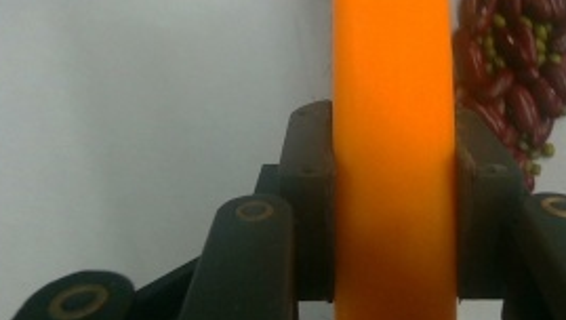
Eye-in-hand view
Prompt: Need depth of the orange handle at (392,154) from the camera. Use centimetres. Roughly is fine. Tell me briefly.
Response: About 8 cm from the camera.

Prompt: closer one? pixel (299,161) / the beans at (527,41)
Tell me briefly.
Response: Pixel (299,161) is closer to the camera.

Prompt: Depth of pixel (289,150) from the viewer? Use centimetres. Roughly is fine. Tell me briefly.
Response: Estimated at 9 cm.

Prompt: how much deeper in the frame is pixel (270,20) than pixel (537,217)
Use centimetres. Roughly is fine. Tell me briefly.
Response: 9 cm more distance.

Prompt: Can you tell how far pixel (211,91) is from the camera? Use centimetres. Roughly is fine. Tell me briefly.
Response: 16 cm or so.

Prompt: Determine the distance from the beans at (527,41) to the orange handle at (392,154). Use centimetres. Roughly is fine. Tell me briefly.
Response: It comes to 9 cm.

